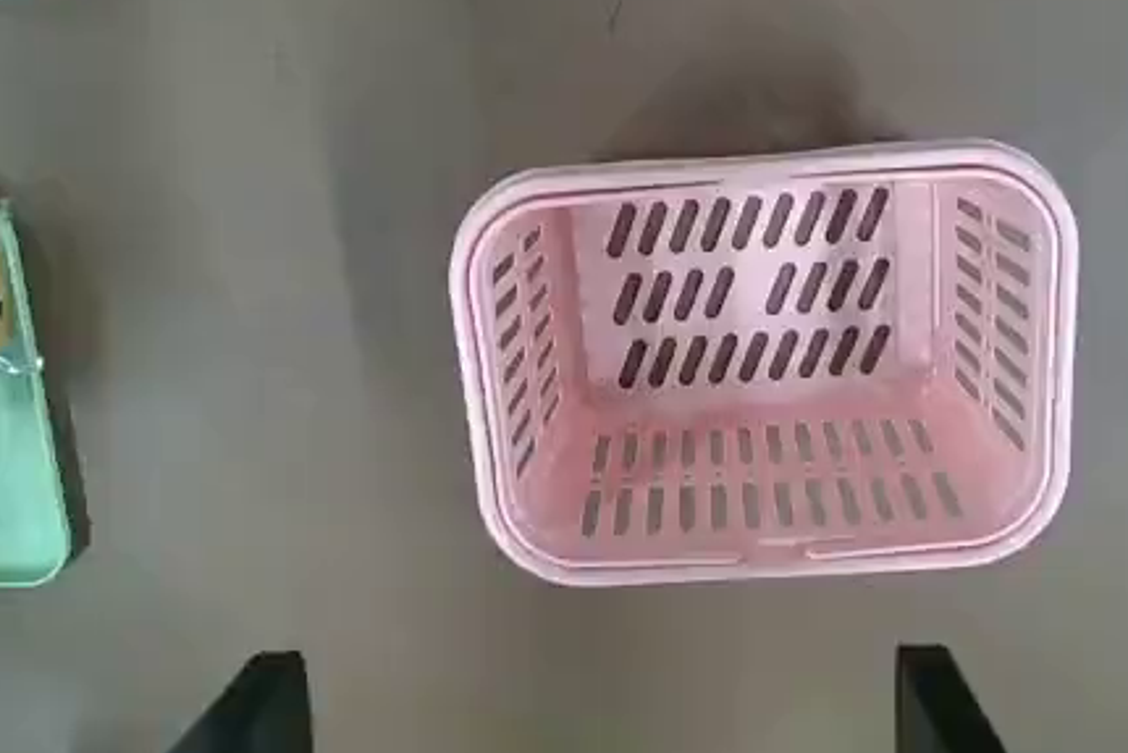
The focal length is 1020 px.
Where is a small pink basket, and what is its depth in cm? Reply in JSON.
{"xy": [743, 366], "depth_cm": 61.4}
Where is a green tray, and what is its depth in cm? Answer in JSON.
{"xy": [9, 518], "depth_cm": 66.0}
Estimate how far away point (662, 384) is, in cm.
61.8
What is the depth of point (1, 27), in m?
0.574
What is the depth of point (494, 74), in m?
0.570
